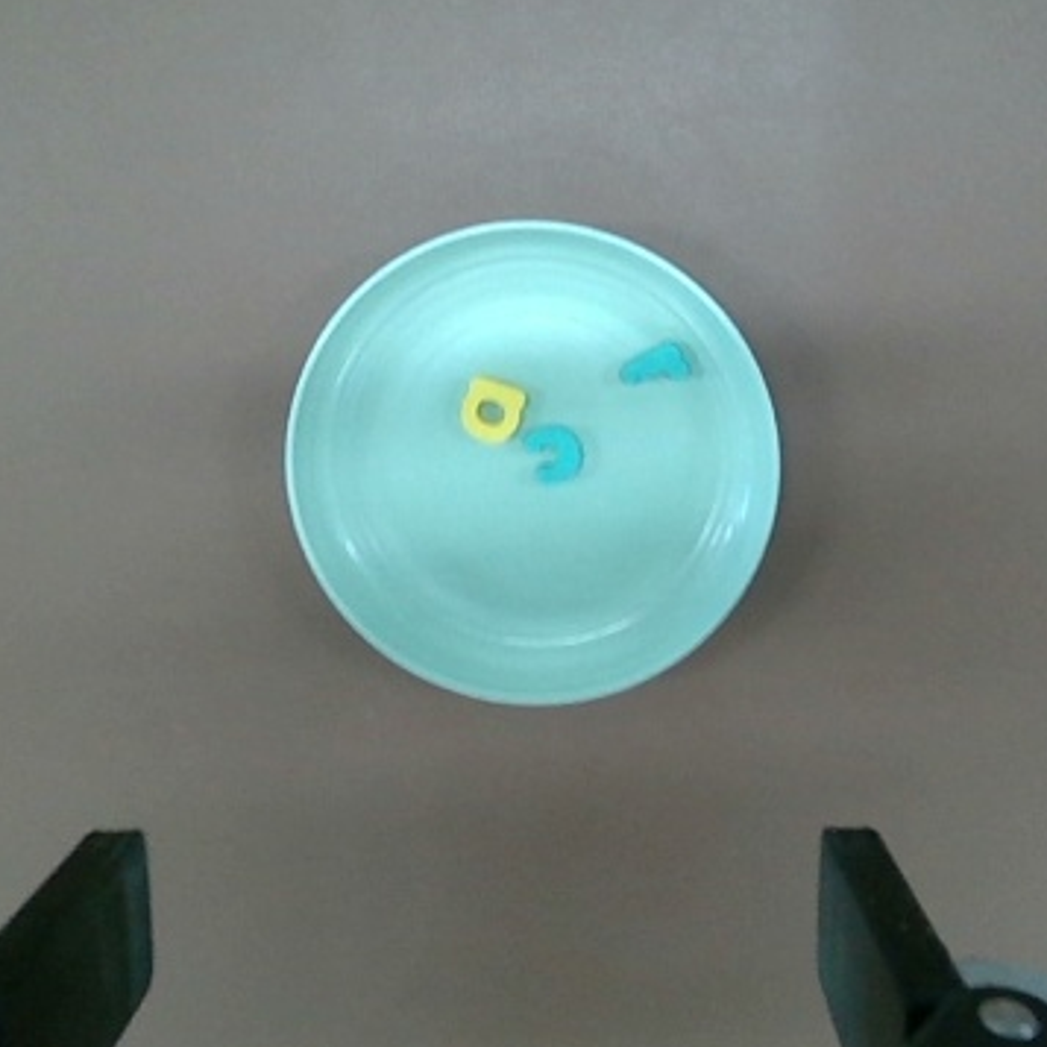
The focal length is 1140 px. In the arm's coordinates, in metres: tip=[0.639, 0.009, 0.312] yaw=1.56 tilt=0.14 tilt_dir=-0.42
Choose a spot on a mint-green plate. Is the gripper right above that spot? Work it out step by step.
Mint-green plate: pixel (502, 585)
Where the gripper would land: (578, 410)
Gap right in the image ~ -0.033 m
Gap up in the image ~ -0.074 m
Image right, in the arm's axes = (cos(yaw), sin(yaw)) = (cos(1.56), sin(1.56)) = (0.011, 1.000)
Image up, in the arm's axes = (-sin(yaw), cos(yaw)) = (-1.000, 0.011)
Move = gap right * image right + gap up * image up = -0.033 * (0.011, 1.000) + (-0.074) * (-1.000, 0.011) = (0.074, -0.034) m
Goal = tip + move = (0.639, 0.009) + (0.074, -0.034) = (0.713, -0.025) m
Distance to move = sqrt(0.074**2 + (-0.034)**2) = 0.081 m
Lined up (within 0.02 m)? 0.081 >= 0.02, so no
